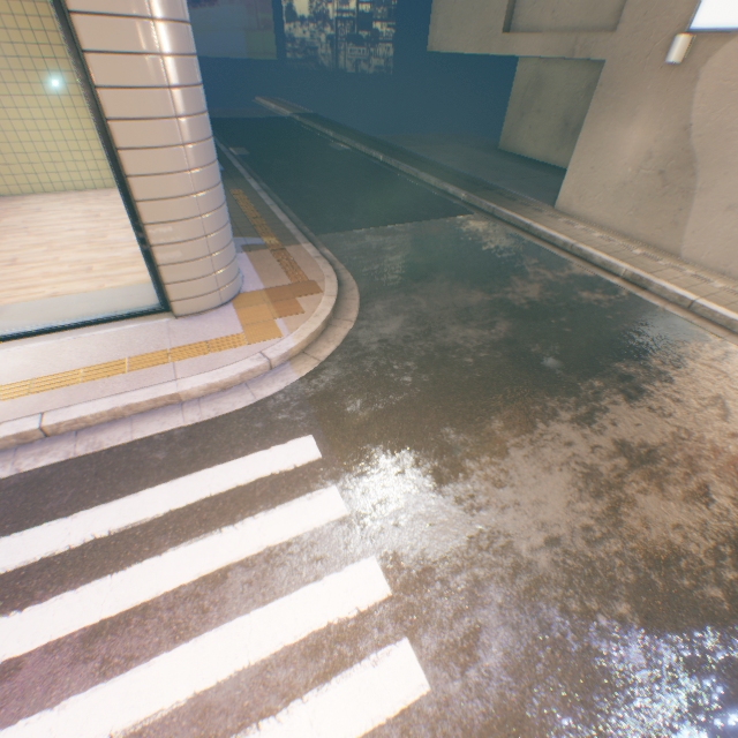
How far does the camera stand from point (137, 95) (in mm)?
3949

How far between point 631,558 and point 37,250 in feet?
34.4

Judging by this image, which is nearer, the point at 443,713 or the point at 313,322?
the point at 443,713

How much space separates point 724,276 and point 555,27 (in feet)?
25.1

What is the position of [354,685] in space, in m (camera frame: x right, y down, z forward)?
(-0.10, 2.24, 2.62)

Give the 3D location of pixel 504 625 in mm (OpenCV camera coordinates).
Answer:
(1076, 2038, 2932)

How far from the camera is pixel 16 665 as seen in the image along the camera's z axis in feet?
8.60

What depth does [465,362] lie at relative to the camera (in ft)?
17.9

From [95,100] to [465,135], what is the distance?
67.2 ft

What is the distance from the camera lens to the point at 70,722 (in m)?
2.42

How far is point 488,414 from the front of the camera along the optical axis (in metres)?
4.66

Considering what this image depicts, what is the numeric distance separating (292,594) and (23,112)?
483 inches

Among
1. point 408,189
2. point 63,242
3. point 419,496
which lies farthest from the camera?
point 408,189

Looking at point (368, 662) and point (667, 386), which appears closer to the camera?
point (368, 662)

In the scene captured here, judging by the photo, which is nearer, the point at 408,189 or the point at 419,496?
the point at 419,496

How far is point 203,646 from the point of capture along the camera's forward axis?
9.02 ft

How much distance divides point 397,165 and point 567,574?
14614 mm

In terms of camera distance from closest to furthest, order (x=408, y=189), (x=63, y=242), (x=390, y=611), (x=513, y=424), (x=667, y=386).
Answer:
(x=390, y=611) → (x=513, y=424) → (x=667, y=386) → (x=63, y=242) → (x=408, y=189)

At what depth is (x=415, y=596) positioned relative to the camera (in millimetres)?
3061

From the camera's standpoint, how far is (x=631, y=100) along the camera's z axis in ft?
27.0

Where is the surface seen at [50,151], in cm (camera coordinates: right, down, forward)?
(-801, -546, 927)

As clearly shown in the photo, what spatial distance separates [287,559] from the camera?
10.6ft

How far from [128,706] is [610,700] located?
10.9 feet
